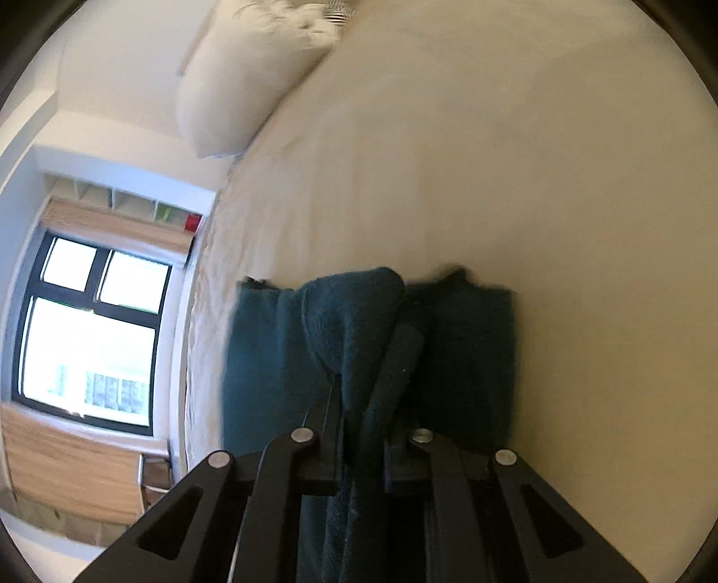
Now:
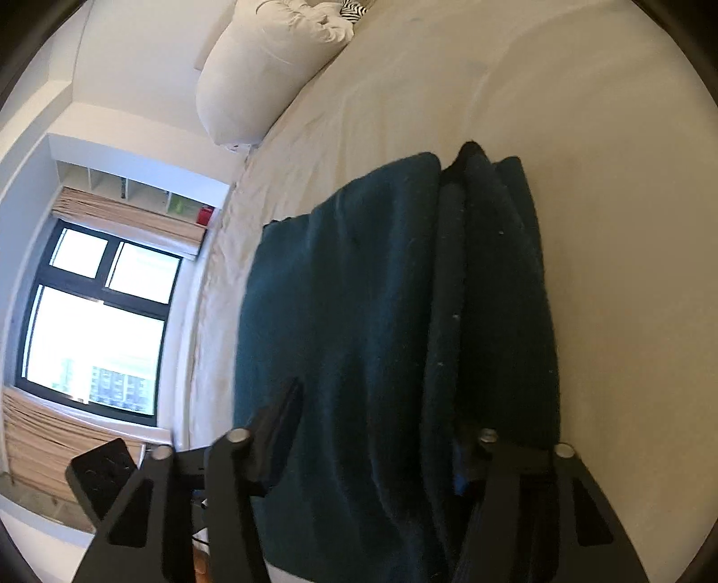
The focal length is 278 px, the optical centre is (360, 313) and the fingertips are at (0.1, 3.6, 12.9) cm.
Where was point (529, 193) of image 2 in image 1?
[512, 328]
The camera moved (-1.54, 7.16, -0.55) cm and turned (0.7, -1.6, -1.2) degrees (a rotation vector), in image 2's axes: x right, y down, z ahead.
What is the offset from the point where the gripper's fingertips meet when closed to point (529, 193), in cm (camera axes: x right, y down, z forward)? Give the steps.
In image 1: (512, 328)
Lens distortion: too large to triangulate
Estimated depth ≈ 11.2 cm
Right of the camera ≈ 8.5 cm
Down from the camera ≈ -6.0 cm
Offset = (right, down, depth) − fingertips = (8.5, -6.0, 11.2) − (0.1, 3.6, 12.9) = (8.4, -9.6, -1.7) cm
Between the fingers? no
